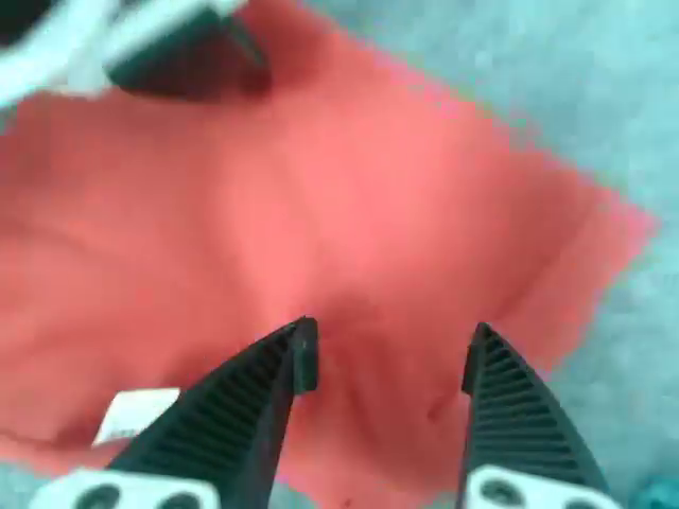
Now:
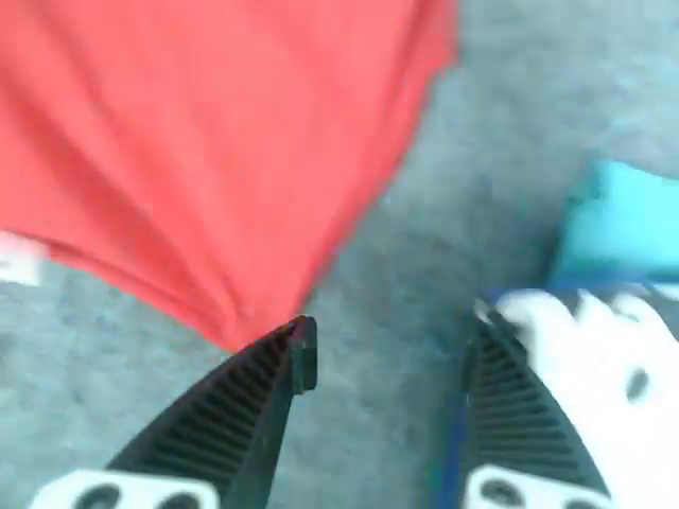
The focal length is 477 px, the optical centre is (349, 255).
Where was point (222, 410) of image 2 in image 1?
on the gripper
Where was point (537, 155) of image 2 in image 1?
[616, 435]
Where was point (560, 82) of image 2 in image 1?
[653, 369]
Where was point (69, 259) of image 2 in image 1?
hidden
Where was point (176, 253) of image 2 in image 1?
hidden
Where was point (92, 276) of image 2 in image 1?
hidden
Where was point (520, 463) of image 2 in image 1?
on the gripper
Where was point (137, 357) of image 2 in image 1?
out of view
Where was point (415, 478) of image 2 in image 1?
out of view
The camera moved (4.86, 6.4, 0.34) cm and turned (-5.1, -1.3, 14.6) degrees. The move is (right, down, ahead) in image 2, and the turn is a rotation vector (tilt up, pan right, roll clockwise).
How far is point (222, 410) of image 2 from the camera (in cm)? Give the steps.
Match in image 1: it moves with the camera, so can't triangulate
Estimated depth ~ 9.4 cm
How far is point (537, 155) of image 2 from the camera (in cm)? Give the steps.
Match in image 1: (616, 435)
Lens distortion: small
Without the rotation = (616, 435) rotated by (5.1, 1.3, -14.6) degrees = (655, 318)
Parallax in y = 318 - 155 = 163 px
Pixels from centre = 318 - 255 = 63 px
Depth = (focal length * move down - pixels from centre * move ahead) / parallax = (477 * 6.4 - 63 * 0.34) / 163 = (3052.8 - 21.42) / 163 = 3031.38 / 163 = 18.6 cm
